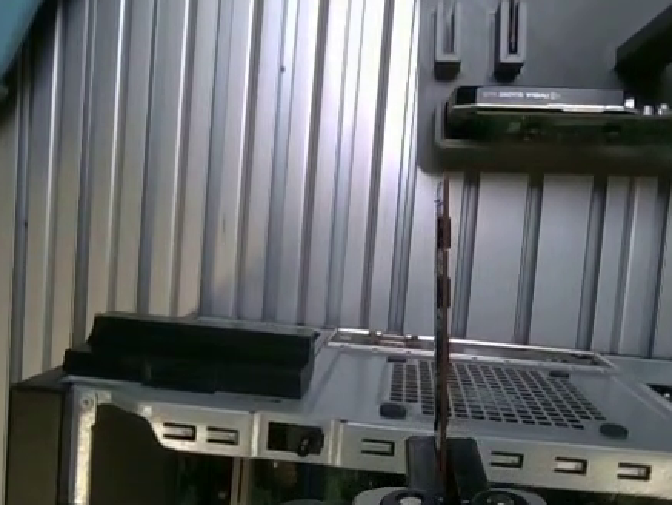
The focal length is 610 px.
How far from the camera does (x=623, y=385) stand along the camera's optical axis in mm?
281

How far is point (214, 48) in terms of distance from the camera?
0.378 metres

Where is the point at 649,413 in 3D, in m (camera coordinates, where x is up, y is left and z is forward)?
(-0.067, -0.130, 0.239)

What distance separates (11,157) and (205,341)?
23.0cm

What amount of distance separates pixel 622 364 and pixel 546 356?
0.051 metres

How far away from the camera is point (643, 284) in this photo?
35.6cm

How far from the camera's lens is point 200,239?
0.384 m

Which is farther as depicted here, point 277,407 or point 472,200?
point 472,200

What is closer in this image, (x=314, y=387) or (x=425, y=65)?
(x=314, y=387)

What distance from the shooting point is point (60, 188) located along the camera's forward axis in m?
0.391

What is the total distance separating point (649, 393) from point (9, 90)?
401 millimetres

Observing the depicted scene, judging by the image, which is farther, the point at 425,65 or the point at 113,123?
the point at 113,123

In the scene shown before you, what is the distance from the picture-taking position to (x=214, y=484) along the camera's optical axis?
1.236 ft

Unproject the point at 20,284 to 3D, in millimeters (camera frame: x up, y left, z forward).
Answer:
(-20, 196, 398)

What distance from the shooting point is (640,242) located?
1.165ft

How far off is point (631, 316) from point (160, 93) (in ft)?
1.046

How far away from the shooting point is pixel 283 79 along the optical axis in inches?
14.73

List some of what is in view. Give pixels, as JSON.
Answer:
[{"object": "ram", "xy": [442, 310]}]
